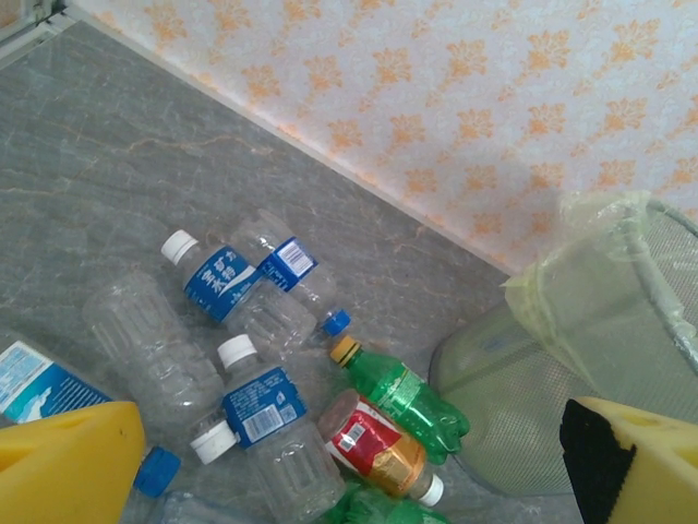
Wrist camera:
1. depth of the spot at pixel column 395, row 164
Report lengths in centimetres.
67.6
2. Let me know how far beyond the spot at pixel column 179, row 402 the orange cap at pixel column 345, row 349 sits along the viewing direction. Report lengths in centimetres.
12.0
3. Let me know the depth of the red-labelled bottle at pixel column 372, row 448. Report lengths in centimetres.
38.2
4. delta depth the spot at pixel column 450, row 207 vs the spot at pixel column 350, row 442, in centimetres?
34.1
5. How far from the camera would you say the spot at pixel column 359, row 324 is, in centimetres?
52.2
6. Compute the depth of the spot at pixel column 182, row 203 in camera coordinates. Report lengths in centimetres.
48.1
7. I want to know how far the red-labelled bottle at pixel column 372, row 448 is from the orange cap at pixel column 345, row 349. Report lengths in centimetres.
10.4
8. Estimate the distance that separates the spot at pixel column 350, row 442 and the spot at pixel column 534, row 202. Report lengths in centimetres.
49.9
